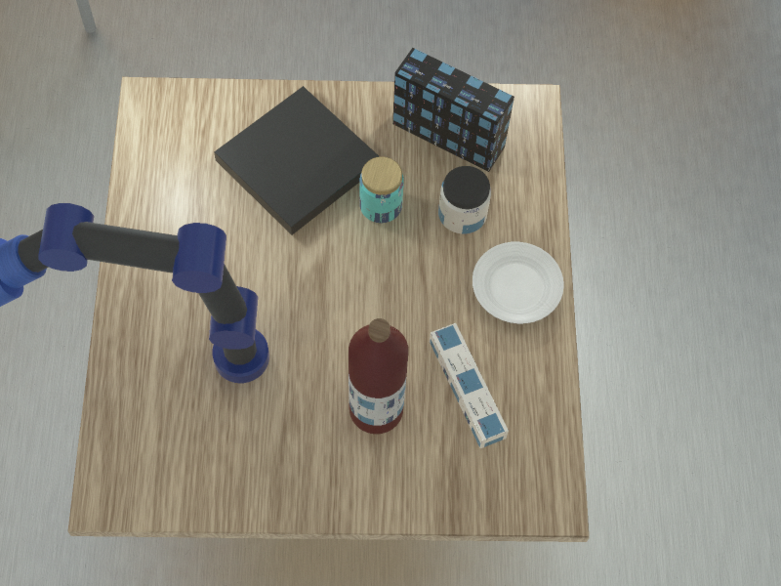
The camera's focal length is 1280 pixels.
* **d(the bottle @ x=377, y=376, the jar @ x=465, y=199):** 0.4 m
* **farther target (the jar @ x=465, y=199, the bottle @ x=377, y=376):** the jar
* **the box @ x=468, y=386 depth estimate:** 2.0 m
